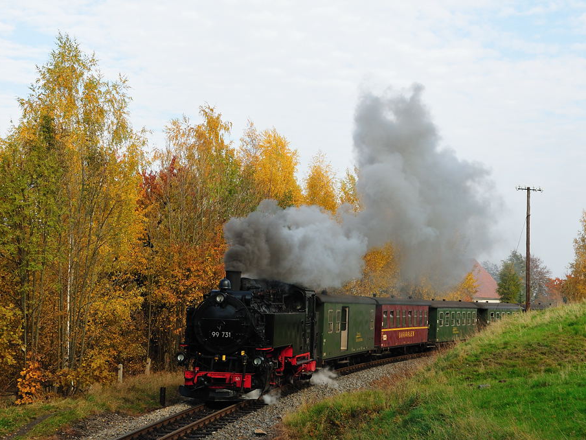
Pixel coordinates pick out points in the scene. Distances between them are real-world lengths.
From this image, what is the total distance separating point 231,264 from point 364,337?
23.5 feet

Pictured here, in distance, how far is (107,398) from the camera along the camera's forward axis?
48.3 ft

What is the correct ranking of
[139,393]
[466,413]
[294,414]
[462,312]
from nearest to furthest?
[466,413]
[294,414]
[139,393]
[462,312]

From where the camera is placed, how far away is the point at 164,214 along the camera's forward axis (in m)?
27.6

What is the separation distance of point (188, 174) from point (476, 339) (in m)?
14.1

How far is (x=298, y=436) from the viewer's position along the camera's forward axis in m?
11.2

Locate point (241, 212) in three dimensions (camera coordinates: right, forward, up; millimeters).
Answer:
(-2560, 29438, 355)

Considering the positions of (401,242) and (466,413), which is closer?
(466,413)

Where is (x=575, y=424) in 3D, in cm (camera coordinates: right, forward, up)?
(413, 858, -300)

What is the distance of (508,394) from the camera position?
11.4m

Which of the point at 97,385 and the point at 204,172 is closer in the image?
the point at 97,385

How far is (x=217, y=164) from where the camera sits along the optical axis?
28.0 meters

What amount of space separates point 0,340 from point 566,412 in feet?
42.5

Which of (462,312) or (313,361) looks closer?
(313,361)

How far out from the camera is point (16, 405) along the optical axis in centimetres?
1493

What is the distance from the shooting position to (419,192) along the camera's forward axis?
25.8m

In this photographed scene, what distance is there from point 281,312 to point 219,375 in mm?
2254

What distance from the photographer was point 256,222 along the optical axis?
1818 centimetres

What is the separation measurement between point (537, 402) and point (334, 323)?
8.81m

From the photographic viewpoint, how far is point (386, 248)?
3525 cm

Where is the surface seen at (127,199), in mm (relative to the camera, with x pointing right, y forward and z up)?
(-5280, 18829, 662)

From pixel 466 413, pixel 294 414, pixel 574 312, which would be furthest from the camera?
pixel 574 312

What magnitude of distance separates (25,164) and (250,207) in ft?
50.2
